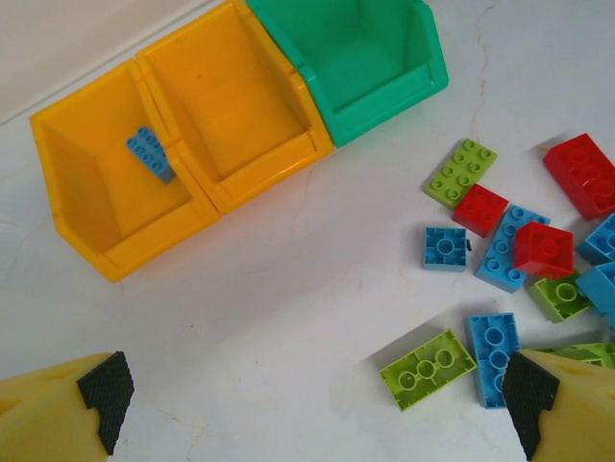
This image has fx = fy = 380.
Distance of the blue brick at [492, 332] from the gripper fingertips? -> About 9.2 inches.
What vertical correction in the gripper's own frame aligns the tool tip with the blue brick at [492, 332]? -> 4.6 inches down.
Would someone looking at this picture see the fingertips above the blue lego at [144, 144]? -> No.
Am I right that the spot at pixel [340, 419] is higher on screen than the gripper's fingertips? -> No.
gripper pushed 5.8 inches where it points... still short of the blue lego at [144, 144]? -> yes
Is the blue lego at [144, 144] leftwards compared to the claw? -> yes
